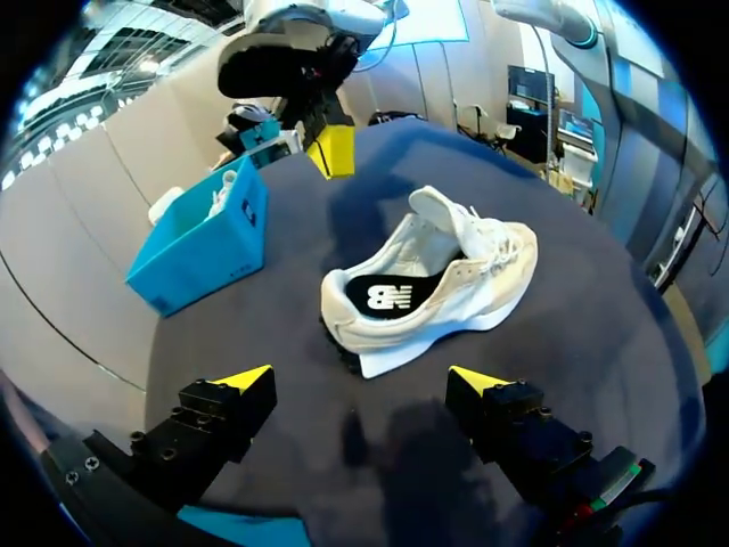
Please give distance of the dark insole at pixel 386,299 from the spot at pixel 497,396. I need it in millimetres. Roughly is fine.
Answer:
169
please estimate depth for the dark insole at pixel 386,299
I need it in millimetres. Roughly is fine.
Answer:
231
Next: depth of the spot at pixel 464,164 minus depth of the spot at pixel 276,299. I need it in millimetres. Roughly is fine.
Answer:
133
